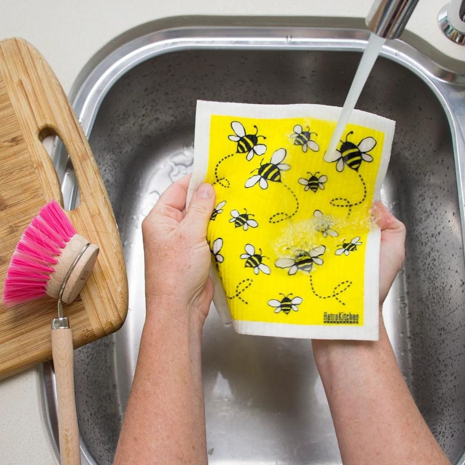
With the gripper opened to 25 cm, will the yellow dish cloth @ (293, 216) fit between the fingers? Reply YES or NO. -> YES
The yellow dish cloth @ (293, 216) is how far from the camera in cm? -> 56.2
